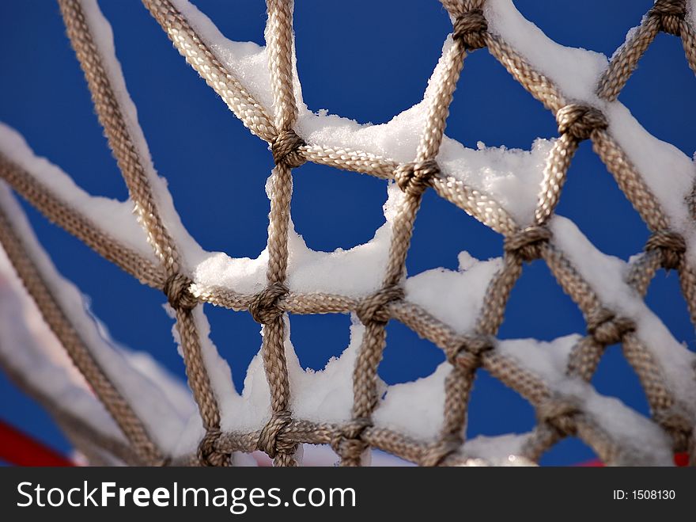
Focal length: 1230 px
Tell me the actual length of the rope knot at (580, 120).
1.0 inches
